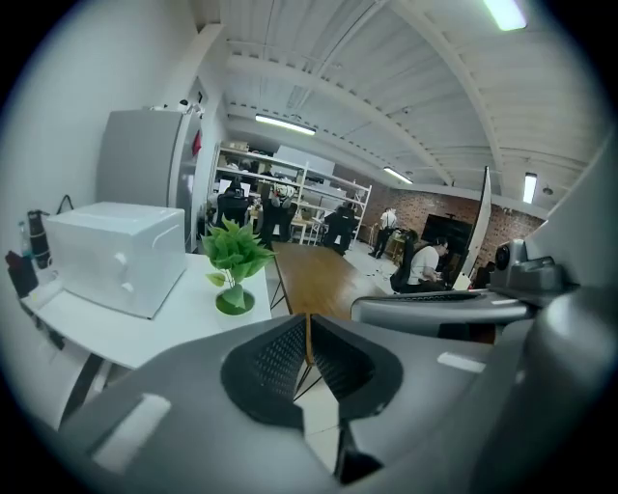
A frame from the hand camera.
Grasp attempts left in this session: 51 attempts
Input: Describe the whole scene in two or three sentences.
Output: A wide-angle view from a gripper looks across an indoor workspace with a white ceiling, strip lights and a brick wall at the back. A leafy green plant and a glossy white box-shaped object sit on a white surface to the left, near a tall grey cabinet-like unit. Further back there are shelves, dark chairs and people, one of them standing.
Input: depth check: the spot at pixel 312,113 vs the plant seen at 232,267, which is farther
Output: spot at pixel 312,113
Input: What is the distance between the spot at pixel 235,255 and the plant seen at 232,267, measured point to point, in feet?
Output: 0.1
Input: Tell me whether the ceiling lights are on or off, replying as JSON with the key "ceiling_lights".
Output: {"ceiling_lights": "on"}
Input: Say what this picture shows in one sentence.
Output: It shows a fisheye view past a gripper's dark jaws into a workshop-like office with tables, shelves, chairs and a few people.
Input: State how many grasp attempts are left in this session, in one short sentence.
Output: There are 51 attempts left.
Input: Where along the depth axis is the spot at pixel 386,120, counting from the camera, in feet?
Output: 6.5
